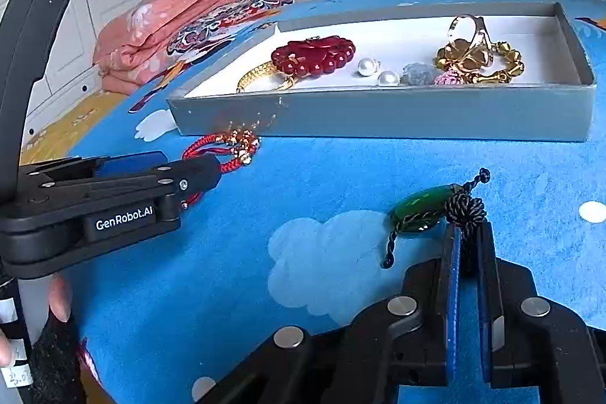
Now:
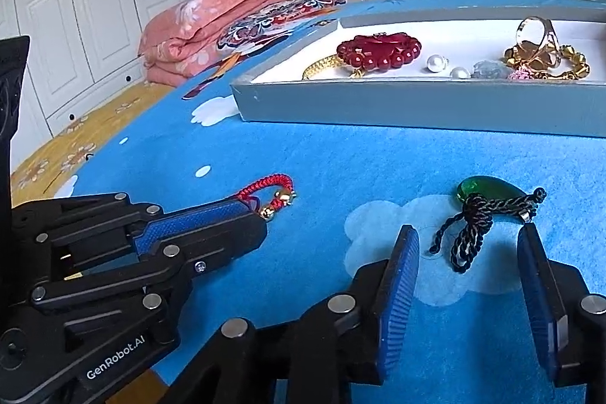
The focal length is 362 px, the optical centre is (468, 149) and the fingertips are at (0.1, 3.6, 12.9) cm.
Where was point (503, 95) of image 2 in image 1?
[430, 99]
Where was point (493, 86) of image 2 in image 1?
[419, 92]
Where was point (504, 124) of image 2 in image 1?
[430, 130]
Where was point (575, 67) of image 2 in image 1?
[509, 65]
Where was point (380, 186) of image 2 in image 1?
[303, 203]
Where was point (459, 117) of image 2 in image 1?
[385, 125]
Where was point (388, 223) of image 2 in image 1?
[309, 242]
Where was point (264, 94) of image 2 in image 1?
[197, 108]
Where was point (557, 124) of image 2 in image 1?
[485, 128]
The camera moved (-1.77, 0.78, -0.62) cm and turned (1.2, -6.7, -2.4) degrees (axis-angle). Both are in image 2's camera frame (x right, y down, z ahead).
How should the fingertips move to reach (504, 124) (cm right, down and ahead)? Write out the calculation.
Same point in image 1: (430, 130)
Lens distortion: small
With the camera's turn undone = (430, 130) rotated by (-1.2, 6.7, 2.4) degrees = (473, 137)
Parallax in x = 473 - 504 = -31 px
Pixels from centre = 473 - 468 = 5 px
Depth = (focal length × move right - pixels from centre × move ahead) / parallax = (362 × (-1.77) - 5 × (-0.62)) / (-31) = (-640.74 - (-3.1)) / (-31) = -637.64 / (-31) = 20.6 cm
Right of the camera = (x - centre x) × depth / focal length = (504 - 468) × 20.6 / 362 = 2.0 cm
Down from the camera = (y - centre y) × depth / focal length = (124 - 149) × 20.6 / 362 = -1.4 cm
From the fingertips = (right, down, depth) - fingertips = (2.0, -1.4, 20.6) - (0.1, 3.6, 12.9) = (1.9, -5.0, 7.7) cm
Would the fingertips close on that exact spot? no
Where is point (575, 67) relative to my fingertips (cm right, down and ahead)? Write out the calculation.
Same point in image 1: (509, 65)
Lens distortion: too large to triangulate
Depth ≈ 24.2 cm
Right of the camera ≈ 7.6 cm
Down from the camera ≈ -5.8 cm
From the fingertips = (right, down, depth) - fingertips = (7.6, -5.8, 24.2) - (0.1, 3.6, 12.9) = (7.5, -9.4, 11.3) cm
Would the fingertips close on that exact spot? no
